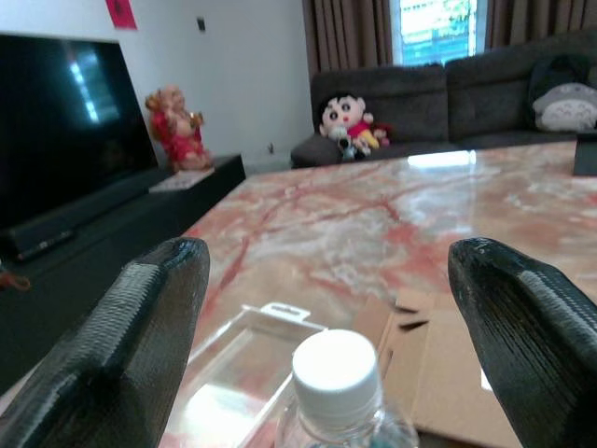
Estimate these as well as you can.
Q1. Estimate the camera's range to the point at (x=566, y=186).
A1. roughly 56.7 cm

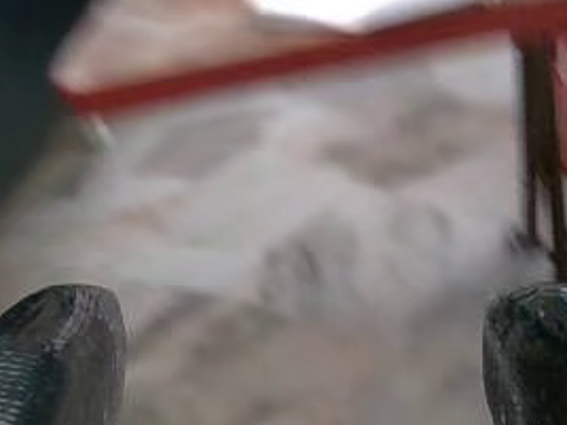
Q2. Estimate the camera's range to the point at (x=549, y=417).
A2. roughly 8.2 cm

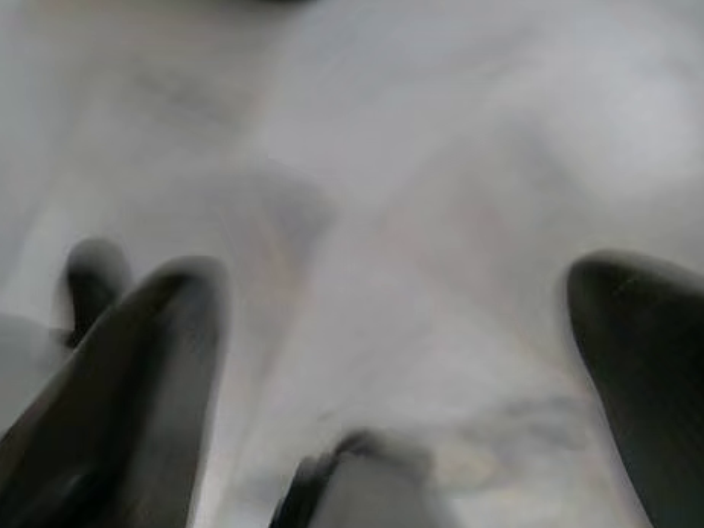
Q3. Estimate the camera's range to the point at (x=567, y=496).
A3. roughly 60.6 cm

